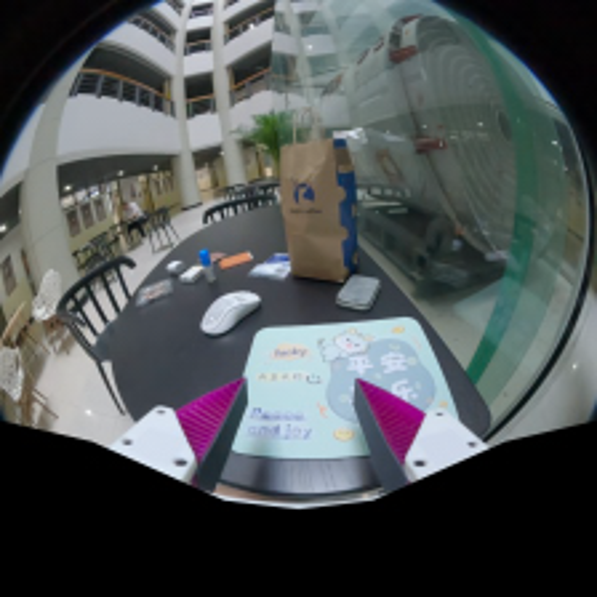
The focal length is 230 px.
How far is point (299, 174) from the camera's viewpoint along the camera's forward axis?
1.284ft

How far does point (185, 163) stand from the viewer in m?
5.722

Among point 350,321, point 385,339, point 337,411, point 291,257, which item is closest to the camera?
point 337,411

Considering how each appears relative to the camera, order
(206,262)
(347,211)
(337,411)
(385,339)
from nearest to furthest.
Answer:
(337,411) → (385,339) → (347,211) → (206,262)

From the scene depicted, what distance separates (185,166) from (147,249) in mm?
3197

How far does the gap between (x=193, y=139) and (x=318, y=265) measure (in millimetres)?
7895

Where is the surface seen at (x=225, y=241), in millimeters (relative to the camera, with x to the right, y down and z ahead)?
(-293, -225, 880)

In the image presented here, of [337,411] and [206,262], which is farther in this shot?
[206,262]

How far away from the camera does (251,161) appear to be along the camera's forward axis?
20.817 feet

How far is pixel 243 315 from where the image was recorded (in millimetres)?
415

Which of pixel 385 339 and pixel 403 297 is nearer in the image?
pixel 385 339

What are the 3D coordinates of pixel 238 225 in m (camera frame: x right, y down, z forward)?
(-0.299, -0.359, 1.093)

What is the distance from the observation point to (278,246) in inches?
28.52

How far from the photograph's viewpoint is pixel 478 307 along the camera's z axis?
1.188ft

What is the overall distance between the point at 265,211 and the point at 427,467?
139.0 centimetres

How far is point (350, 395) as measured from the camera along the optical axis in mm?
253

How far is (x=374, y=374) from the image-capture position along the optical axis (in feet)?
0.896

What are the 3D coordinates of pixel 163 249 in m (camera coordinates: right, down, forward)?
(-2.741, -0.985, 4.098)

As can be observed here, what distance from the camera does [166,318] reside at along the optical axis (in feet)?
1.479

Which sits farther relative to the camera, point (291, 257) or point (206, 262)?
point (206, 262)

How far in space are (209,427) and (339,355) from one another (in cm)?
23.6

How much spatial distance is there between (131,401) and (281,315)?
300 mm
